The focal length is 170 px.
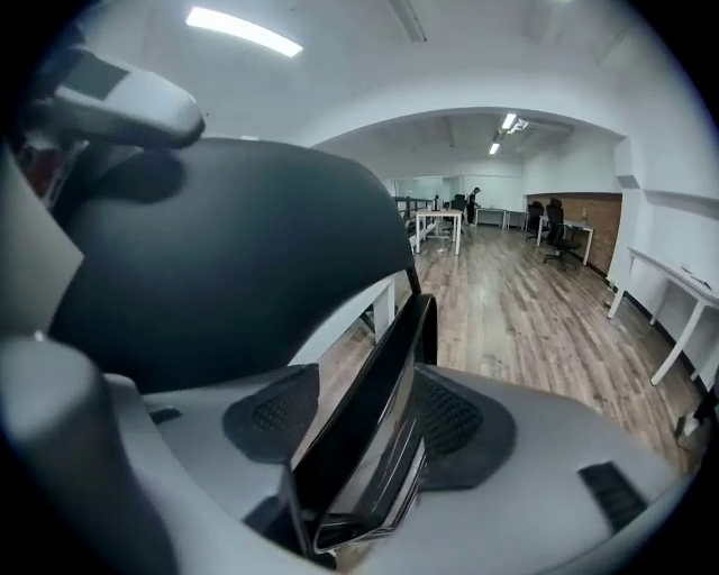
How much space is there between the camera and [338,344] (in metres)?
1.229

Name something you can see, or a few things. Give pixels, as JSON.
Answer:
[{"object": "seat panel", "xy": [376, 417]}]
